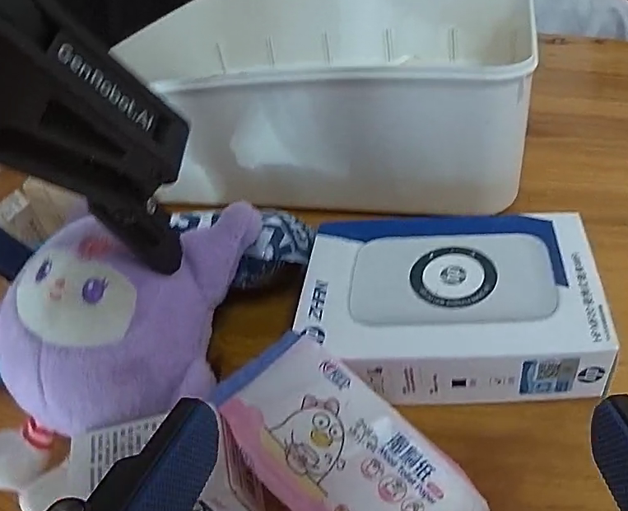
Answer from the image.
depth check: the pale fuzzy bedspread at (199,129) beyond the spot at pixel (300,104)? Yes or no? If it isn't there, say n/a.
n/a
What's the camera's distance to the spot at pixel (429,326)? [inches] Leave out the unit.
6.6
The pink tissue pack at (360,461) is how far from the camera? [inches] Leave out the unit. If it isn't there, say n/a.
5.3
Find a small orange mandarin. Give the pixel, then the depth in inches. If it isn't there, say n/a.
n/a
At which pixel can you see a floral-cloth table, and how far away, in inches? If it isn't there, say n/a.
n/a
